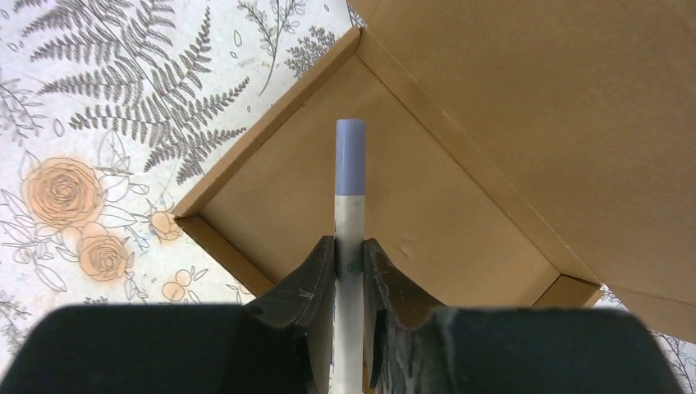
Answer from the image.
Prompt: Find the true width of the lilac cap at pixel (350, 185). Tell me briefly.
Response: roughly 1.2 centimetres

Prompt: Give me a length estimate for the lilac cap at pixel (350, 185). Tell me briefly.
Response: Probably 3.0 centimetres.

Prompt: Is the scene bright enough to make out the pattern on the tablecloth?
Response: Yes, the light is good enough to see the printed ferns and flowers clearly.

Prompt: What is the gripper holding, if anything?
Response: A white stick-like object with a lilac end

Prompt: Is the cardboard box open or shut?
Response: The cardboard box is open, with its lid folded back.

